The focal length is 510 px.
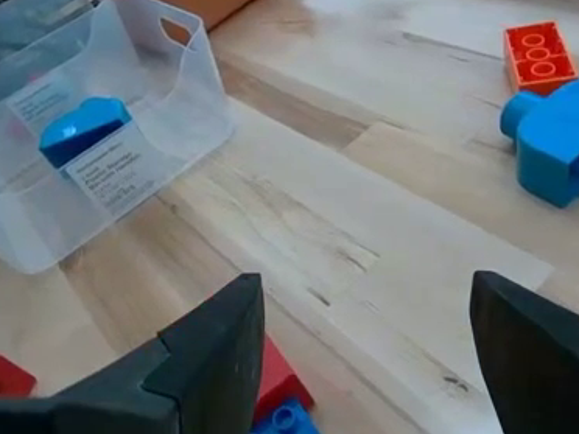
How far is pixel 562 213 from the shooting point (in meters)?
0.24

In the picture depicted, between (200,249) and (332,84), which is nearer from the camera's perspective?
(200,249)

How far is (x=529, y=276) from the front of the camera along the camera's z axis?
22.7 centimetres

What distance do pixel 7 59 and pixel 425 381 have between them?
1.194 feet

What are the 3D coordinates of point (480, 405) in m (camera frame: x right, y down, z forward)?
(0.076, 0.075, 0.197)

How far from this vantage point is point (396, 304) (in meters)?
0.24

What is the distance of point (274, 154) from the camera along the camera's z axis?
34.4cm

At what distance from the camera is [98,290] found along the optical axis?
0.31 metres

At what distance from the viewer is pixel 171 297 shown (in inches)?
11.26

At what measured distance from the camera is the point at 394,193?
0.939 ft

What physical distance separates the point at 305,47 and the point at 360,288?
25.4 cm

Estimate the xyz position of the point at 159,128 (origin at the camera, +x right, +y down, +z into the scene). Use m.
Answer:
(-0.083, -0.057, 0.330)

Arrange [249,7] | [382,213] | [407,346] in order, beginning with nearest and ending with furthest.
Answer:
[407,346] → [382,213] → [249,7]

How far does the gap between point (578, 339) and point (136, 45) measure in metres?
0.44

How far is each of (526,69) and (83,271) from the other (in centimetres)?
30.1

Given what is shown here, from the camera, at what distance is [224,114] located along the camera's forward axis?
361 millimetres

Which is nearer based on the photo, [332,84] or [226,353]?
[226,353]

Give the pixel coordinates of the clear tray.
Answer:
(45, 98)
